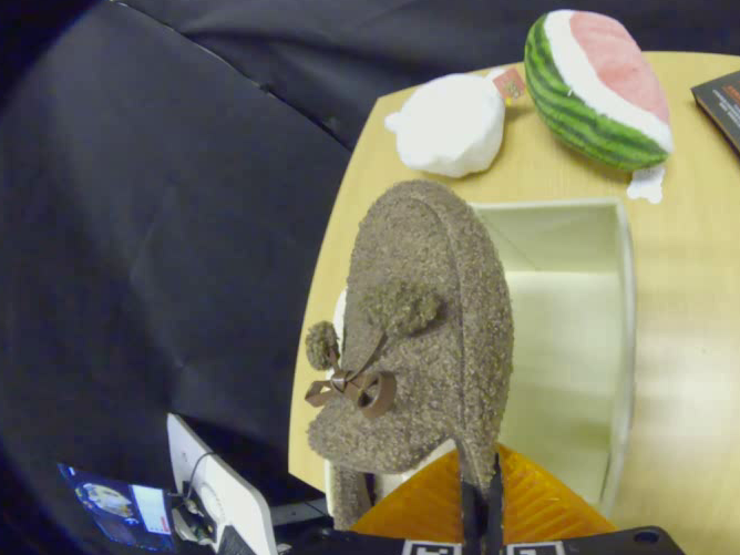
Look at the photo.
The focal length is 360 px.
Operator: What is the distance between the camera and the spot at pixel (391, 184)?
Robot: about 53.5 cm
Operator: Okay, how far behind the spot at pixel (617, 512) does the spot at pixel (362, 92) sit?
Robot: about 55.4 cm
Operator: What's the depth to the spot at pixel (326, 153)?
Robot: about 95.9 cm
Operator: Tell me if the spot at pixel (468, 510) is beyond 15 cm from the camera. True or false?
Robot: false
